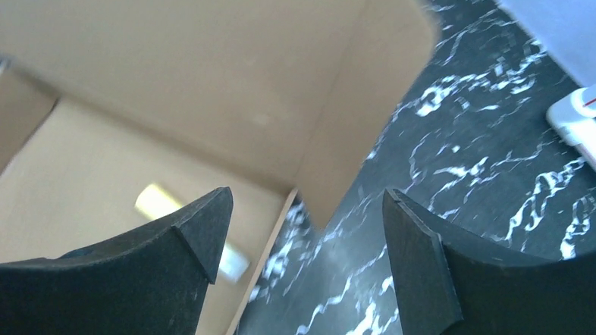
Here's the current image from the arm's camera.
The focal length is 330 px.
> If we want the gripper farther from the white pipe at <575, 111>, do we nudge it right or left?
left
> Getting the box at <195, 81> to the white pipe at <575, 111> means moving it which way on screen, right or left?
right
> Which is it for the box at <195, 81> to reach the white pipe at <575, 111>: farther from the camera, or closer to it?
farther
